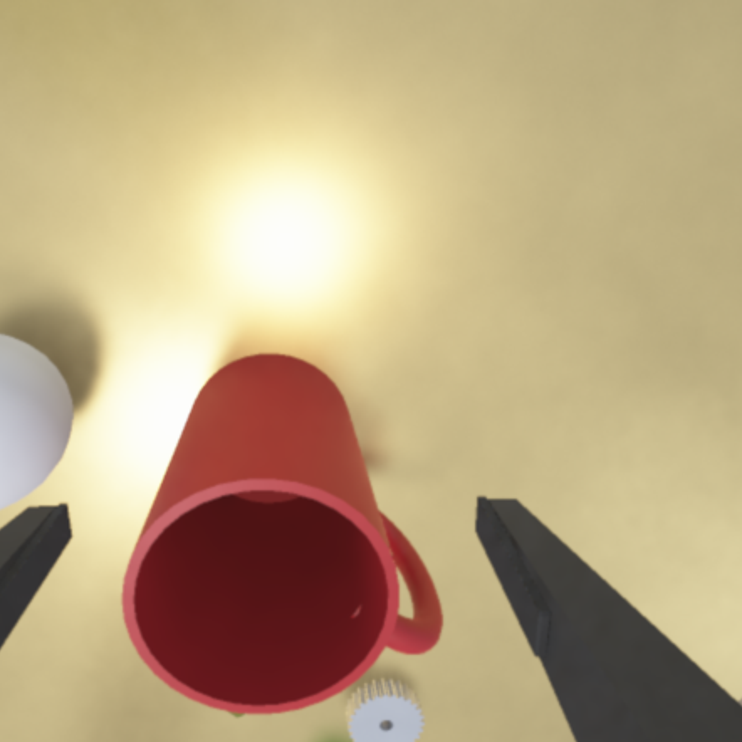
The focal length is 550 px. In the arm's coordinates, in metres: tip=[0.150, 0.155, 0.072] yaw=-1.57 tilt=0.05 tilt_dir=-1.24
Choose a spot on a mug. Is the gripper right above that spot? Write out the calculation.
Mug: at (271, 558)
Where the gripper would land: (275, 383)
Offset right in the picture ≈ -0.003 m
Offset up in the picture ≈ -0.057 m
Picture right, in the arm's axes = (cos(yaw), sin(yaw)) = (cos(-1.57), sin(-1.57)) = (0.001, -1.000)
Picture up, in the arm's axes = (-sin(yaw), cos(yaw)) = (1.000, 0.001)
Move = offset right × picture right + offset up × picture up = -0.003 × (0.001, -1.000) + (-0.057) × (1.000, 0.001) = (-0.057, 0.003) m
Goal = tip + move = (0.150, 0.155) + (-0.057, 0.003) = (0.093, 0.158) m
Length of the move = √((-0.057)² + 0.003²) = 0.057 m
Lined up (within 0.02 m)? 0.057 ≥ 0.02, so no
